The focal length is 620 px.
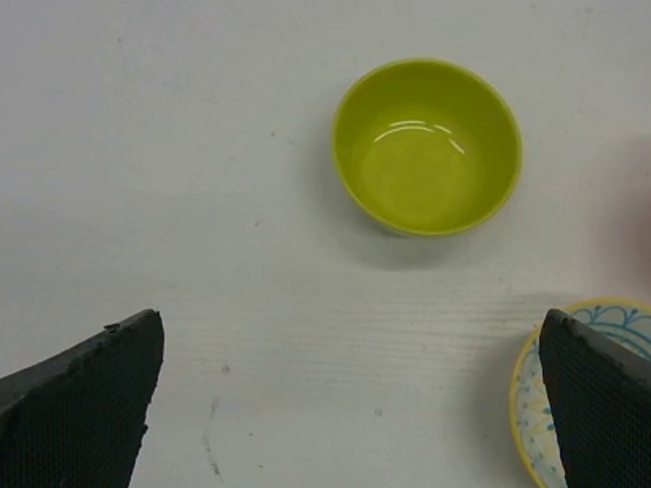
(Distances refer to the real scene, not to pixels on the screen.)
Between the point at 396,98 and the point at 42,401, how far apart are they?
1.070ft

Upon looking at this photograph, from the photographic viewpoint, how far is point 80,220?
0.393 m

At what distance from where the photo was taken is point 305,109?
41.9 cm

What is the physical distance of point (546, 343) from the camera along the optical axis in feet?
0.461

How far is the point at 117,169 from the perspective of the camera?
404mm

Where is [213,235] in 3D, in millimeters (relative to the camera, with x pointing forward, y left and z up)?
(392, 69, 5)

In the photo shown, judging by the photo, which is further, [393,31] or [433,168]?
[393,31]

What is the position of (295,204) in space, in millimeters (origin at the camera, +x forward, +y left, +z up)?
(399, 18, 25)

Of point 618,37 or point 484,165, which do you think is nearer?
point 484,165

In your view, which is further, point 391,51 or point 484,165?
point 391,51

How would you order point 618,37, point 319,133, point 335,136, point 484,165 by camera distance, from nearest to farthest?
1. point 335,136
2. point 484,165
3. point 319,133
4. point 618,37

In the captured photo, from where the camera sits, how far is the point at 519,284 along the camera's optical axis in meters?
0.386

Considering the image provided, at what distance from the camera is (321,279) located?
385 millimetres

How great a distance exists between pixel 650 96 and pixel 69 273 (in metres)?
0.408

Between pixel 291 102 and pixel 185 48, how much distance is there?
0.267 ft

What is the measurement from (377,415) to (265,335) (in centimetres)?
8.1

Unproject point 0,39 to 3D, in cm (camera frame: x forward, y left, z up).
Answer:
(43.0, 21.4, 13.6)

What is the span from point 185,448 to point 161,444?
1.4 cm

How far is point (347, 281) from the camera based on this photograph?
15.14 inches

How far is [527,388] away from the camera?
1.146 ft

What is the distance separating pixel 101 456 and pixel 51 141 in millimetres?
332

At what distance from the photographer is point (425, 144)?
402mm

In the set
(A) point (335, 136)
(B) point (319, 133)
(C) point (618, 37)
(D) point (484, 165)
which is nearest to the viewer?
(A) point (335, 136)
